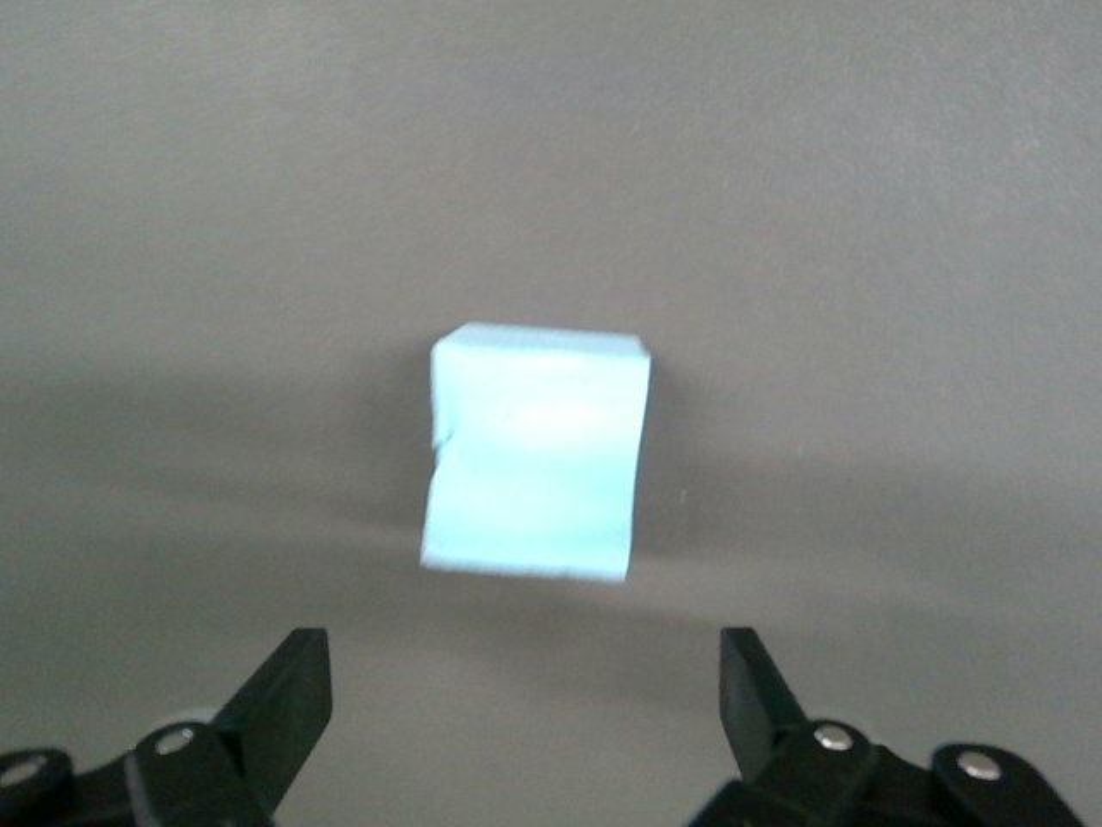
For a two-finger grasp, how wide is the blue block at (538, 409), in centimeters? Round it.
6 cm.
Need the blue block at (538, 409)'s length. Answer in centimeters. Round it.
8 cm.
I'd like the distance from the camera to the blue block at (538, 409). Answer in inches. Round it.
7 in.
